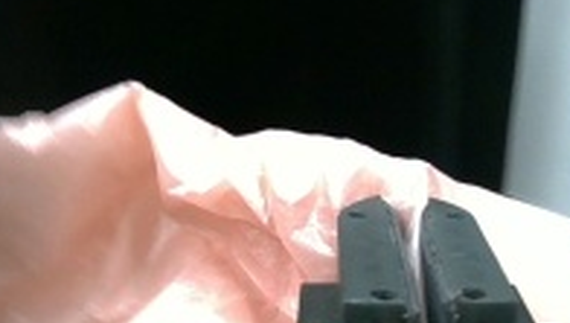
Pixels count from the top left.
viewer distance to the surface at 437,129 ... 164 cm
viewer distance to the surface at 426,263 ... 9 cm
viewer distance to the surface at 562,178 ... 175 cm
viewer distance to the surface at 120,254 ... 19 cm
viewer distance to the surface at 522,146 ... 185 cm
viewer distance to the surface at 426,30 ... 158 cm
